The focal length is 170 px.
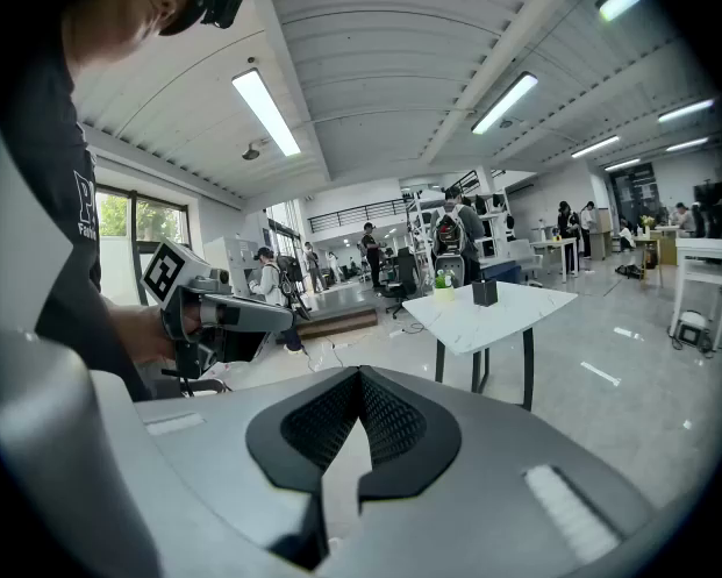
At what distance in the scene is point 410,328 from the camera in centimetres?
237.8

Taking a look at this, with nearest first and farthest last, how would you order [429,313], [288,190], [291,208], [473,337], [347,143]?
1. [473,337]
2. [429,313]
3. [347,143]
4. [288,190]
5. [291,208]

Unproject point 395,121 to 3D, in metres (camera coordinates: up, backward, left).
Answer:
(2.315, -1.828, -0.479)

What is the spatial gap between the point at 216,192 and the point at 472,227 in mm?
3776

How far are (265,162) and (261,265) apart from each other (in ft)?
5.567

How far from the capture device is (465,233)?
1558 millimetres

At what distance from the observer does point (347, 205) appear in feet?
14.958

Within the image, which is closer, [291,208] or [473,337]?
[473,337]

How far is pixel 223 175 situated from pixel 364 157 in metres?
2.363

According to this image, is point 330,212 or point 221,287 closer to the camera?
point 221,287

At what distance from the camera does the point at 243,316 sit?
0.174 metres

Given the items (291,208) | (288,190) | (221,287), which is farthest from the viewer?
(291,208)

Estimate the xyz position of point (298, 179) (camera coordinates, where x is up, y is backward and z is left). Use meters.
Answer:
(2.081, -2.914, 1.206)

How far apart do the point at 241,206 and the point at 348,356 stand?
3.507 meters

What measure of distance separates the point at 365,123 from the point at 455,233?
1.886 m

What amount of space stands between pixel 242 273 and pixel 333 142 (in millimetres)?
2353

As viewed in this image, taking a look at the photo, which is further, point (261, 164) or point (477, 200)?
point (477, 200)

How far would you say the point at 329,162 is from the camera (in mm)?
2584

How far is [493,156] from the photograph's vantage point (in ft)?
9.358

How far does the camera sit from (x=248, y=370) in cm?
208.5

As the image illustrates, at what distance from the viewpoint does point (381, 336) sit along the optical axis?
2.351m

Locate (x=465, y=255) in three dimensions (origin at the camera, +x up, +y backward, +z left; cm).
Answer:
(35.3, -167.8, -111.0)

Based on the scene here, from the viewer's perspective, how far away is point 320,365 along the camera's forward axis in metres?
1.946
